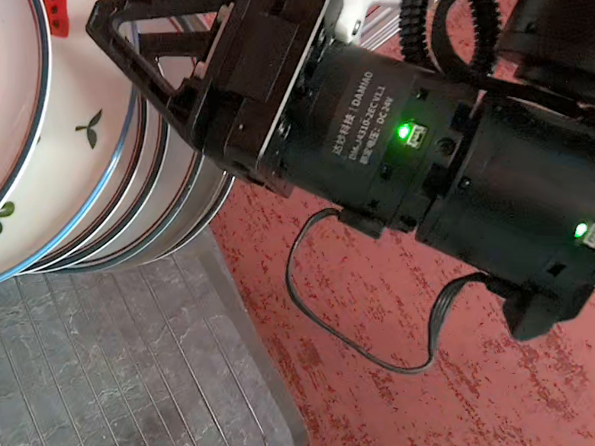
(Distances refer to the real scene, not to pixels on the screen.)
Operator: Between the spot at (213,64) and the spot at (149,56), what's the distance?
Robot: Around 8 cm, point to point.
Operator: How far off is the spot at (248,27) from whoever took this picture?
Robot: The camera is 18 cm from the spot at (248,27).
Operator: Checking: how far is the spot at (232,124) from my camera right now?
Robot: Close to 18 cm.
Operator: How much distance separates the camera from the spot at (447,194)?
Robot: Roughly 19 cm from the viewpoint.
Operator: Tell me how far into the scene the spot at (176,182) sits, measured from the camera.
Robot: Approximately 32 cm.
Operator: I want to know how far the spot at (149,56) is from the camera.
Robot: The camera is 24 cm from the spot at (149,56).
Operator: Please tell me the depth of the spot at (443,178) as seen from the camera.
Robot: About 19 cm.
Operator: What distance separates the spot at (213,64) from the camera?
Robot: I'd say 18 cm.
